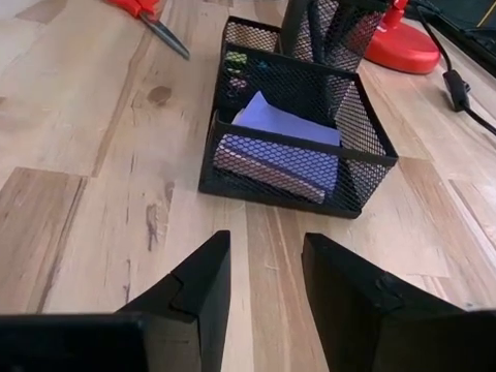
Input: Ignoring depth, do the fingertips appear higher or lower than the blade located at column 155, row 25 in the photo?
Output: In the photo, the fingertips appear lower than the blade located at column 155, row 25.
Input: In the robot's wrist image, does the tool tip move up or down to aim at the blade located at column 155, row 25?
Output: Up, toward the blade located at column 155, row 25.
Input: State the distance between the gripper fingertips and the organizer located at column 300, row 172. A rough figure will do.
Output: About 9 cm.
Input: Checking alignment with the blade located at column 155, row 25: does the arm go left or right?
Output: Should be left.
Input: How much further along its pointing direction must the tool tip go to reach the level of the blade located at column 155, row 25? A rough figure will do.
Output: 30 cm more.
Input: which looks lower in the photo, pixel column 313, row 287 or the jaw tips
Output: Pixel column 313, row 287 is lower in the photo.
